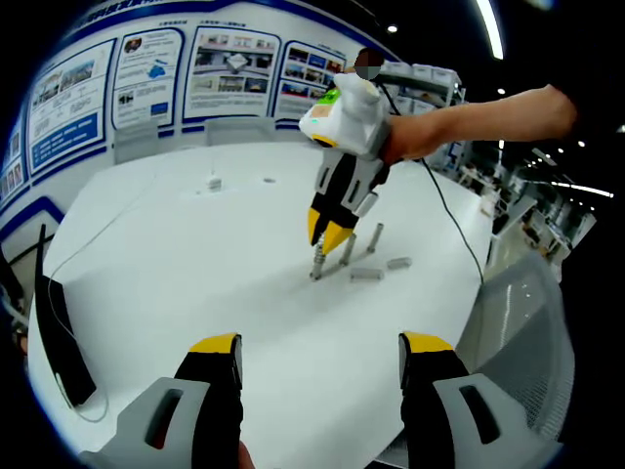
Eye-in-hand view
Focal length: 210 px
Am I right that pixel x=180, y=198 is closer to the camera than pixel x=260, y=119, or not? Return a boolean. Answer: true
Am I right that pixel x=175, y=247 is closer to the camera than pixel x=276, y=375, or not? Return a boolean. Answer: false
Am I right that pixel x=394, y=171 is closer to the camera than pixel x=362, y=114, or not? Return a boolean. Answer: false
